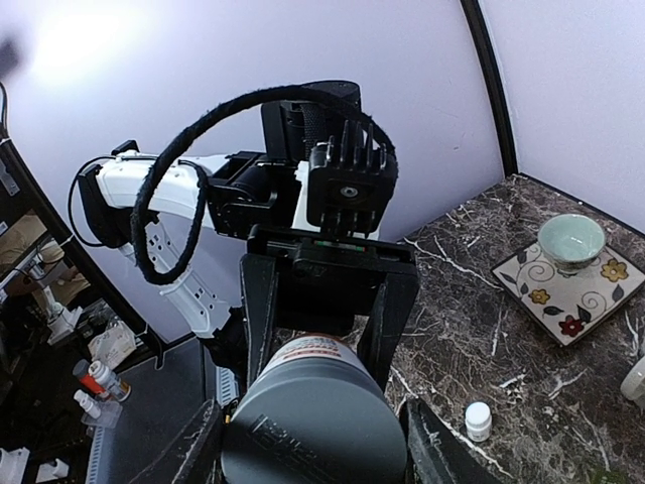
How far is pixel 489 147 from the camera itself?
782 mm

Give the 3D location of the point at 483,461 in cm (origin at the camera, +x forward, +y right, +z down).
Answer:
(32.7, 20.7, 26.5)

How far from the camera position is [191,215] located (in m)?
0.329

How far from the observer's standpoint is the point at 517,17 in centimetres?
51.3

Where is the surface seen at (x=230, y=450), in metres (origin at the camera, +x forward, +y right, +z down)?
(0.079, -0.022, 0.055)

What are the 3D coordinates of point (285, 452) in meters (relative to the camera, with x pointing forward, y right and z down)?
(0.080, -0.007, 0.056)

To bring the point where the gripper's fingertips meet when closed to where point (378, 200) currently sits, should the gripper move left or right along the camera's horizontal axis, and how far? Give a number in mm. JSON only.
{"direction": "right", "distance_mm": 27}

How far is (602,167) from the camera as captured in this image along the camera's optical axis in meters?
0.504

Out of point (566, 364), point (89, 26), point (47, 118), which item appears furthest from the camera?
point (47, 118)

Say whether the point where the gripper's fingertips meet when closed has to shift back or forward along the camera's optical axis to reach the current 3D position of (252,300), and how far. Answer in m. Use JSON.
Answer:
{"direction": "forward", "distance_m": 0.079}

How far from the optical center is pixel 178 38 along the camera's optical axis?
0.523 metres

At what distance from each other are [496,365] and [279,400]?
1.495 feet

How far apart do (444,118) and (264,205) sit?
2.046ft

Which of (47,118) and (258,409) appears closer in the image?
(258,409)

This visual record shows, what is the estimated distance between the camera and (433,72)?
0.666 metres

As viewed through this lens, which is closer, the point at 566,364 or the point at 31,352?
the point at 566,364

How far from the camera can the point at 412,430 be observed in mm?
80

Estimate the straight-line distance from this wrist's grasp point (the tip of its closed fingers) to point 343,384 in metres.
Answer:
0.020

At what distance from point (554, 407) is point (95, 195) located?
0.634 meters

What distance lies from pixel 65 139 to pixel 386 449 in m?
0.726

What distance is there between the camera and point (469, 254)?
0.625m

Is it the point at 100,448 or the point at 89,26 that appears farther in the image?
the point at 100,448

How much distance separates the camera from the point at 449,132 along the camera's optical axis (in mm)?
737

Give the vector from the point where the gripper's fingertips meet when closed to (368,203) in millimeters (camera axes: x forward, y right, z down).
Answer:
(52, 23, -69)

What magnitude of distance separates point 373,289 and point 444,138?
2.177ft

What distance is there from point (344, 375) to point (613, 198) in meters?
0.733

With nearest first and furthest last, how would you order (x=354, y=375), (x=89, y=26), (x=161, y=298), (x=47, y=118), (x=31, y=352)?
(x=354, y=375) < (x=89, y=26) < (x=47, y=118) < (x=161, y=298) < (x=31, y=352)
